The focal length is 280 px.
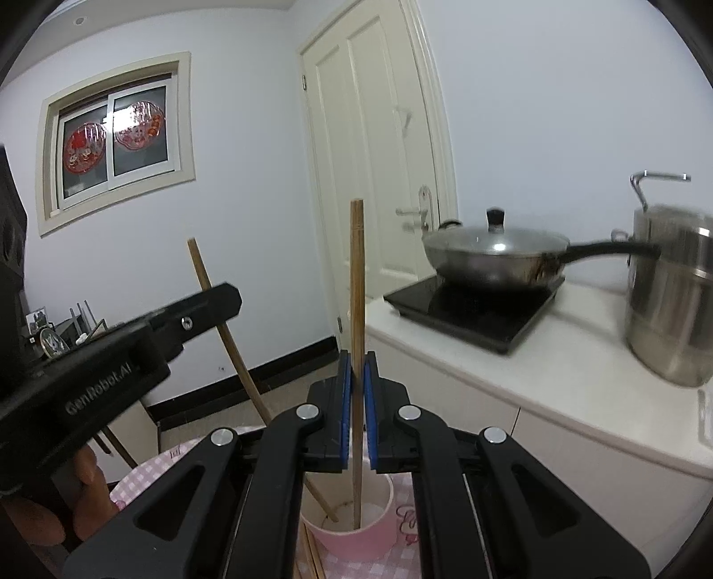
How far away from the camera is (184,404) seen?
52.91 inches

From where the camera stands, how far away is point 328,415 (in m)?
0.08

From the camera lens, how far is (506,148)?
0.61 metres

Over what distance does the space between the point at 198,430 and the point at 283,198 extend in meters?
1.42

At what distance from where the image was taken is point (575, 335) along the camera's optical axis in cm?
36.4

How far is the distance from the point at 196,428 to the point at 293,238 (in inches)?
49.80

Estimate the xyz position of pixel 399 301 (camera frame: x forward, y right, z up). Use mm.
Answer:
(518, 86, -22)

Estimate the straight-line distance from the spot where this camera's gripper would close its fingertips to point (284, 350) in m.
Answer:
1.67

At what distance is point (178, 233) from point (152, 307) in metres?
0.43

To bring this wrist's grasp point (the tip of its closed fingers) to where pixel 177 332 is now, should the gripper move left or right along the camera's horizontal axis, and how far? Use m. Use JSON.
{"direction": "left", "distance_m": 0.070}

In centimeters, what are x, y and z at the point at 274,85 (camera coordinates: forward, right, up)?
(127.7, -48.4, 124.2)

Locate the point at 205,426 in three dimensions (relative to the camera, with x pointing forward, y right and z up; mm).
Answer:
(1244, -839, -767)

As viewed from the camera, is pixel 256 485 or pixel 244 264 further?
pixel 244 264

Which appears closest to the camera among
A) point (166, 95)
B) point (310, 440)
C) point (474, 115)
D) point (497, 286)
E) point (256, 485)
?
point (256, 485)

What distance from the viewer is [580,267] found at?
0.54m

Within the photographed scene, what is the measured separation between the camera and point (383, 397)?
0.290ft

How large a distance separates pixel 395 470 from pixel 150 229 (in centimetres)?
154.4

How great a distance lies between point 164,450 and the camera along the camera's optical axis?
1032 mm

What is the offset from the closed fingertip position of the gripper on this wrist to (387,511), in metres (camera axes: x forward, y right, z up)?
(0.023, 0.023, -0.125)

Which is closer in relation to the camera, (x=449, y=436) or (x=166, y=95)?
(x=449, y=436)

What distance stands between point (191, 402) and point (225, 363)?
35.3 centimetres

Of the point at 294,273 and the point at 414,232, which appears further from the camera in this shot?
the point at 294,273

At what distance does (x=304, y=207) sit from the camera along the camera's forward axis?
1580 mm

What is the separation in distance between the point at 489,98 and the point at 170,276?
5.210ft

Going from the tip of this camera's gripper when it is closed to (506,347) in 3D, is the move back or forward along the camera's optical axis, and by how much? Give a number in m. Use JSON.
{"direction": "forward", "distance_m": 0.211}

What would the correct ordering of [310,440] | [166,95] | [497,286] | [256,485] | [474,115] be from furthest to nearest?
[166,95] > [474,115] > [497,286] > [310,440] > [256,485]

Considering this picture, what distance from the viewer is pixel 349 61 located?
957 mm
